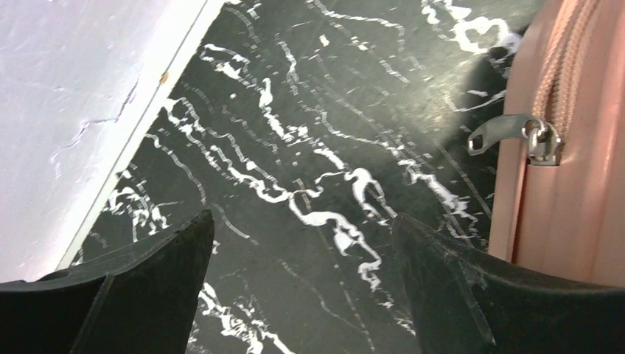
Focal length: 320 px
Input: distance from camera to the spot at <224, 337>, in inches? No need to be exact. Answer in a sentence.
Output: Measured from the camera, the spot at <224, 337> is 12 in away.
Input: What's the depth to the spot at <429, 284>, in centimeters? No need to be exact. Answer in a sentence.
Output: The z-distance from the camera to the spot at <429, 284> is 11 cm.
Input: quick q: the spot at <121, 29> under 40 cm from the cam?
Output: yes
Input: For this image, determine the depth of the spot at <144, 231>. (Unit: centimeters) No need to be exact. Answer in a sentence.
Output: From where the picture was taken, the spot at <144, 231> is about 31 cm away.
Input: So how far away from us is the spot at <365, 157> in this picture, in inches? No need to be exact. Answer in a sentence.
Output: The distance between the lens and the spot at <365, 157> is 9 in.
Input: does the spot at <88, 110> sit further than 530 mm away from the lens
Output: no
